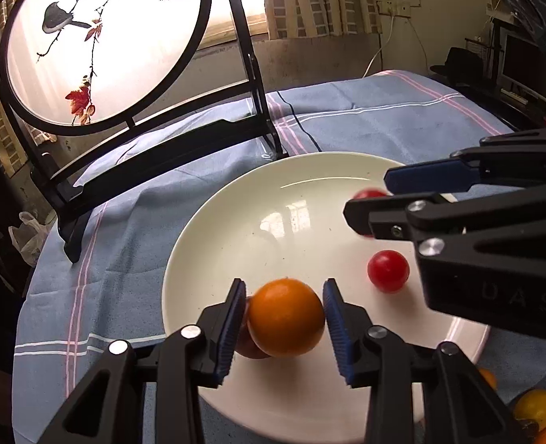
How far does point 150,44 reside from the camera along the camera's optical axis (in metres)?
0.21

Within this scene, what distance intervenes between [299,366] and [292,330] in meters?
0.07

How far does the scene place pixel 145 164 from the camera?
30.5 cm

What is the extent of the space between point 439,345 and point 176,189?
33.7 centimetres

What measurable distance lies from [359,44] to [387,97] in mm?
657

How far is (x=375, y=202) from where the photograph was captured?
0.333 ft

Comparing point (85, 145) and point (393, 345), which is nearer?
point (393, 345)

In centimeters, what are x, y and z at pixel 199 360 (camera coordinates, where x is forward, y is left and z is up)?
(6.9, 2.5, -4.6)

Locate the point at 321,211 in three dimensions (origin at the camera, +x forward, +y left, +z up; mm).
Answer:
(234, -46, 10)

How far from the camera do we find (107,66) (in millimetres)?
202

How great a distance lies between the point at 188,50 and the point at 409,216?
30.0 cm

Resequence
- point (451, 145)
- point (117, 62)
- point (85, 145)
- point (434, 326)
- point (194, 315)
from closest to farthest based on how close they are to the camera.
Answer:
point (434, 326)
point (194, 315)
point (117, 62)
point (451, 145)
point (85, 145)

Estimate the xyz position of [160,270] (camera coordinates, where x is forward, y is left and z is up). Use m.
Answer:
(0.234, 0.117, -0.050)

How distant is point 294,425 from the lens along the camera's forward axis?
101 millimetres

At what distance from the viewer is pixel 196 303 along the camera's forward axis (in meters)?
0.18

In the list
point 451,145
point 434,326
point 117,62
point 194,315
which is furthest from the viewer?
point 451,145

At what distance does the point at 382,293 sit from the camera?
0.17 metres

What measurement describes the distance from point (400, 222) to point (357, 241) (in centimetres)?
12.4

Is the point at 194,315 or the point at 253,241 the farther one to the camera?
the point at 253,241

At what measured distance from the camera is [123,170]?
30.1 cm

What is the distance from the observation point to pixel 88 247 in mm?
283

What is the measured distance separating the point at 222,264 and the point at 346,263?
4.16 inches

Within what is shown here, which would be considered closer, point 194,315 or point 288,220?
point 194,315
